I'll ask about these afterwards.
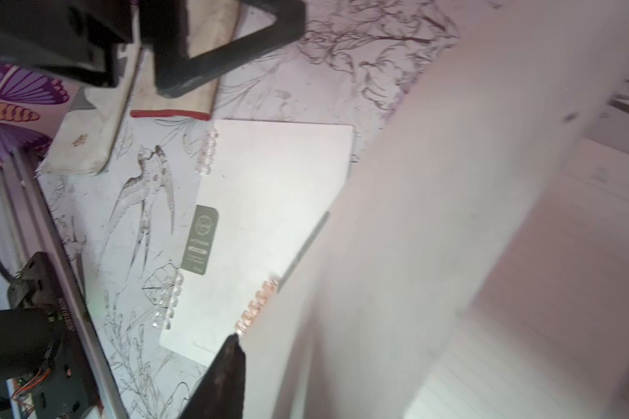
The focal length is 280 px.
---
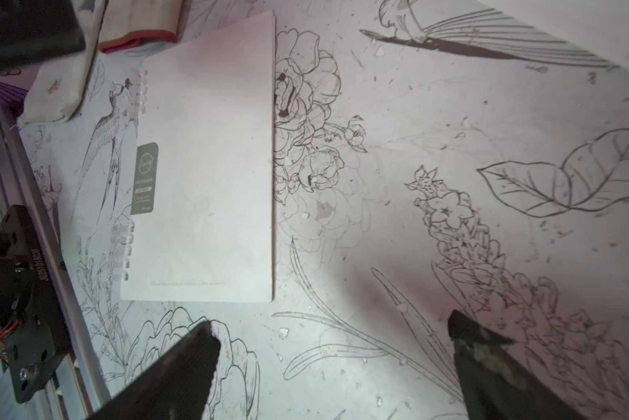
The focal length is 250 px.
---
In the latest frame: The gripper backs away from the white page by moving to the right.
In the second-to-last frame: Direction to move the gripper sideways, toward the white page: right.
